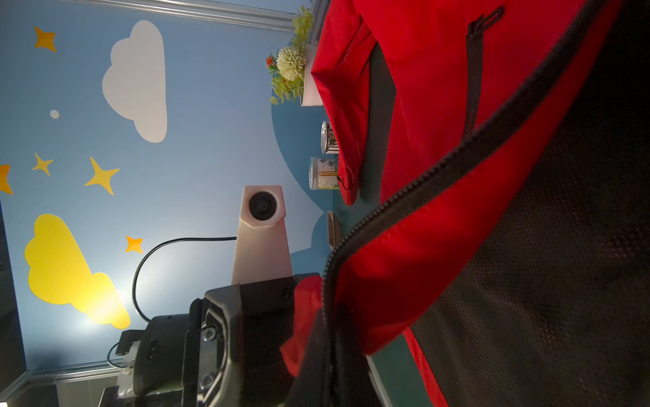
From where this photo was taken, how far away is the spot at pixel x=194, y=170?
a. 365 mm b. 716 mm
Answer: b
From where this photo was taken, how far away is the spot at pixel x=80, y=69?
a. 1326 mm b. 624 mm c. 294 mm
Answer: b
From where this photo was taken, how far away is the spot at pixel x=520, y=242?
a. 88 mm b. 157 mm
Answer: b
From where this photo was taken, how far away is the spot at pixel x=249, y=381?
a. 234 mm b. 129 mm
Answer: b
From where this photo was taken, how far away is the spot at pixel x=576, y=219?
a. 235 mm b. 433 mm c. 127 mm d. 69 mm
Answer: c
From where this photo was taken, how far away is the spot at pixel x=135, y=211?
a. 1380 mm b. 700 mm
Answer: b
